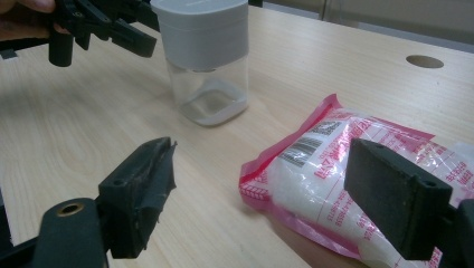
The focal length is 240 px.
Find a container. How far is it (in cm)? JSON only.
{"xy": [202, 25], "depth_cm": 19.4}
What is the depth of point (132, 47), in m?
0.25
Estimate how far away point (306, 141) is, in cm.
18.0
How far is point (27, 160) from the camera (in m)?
0.23
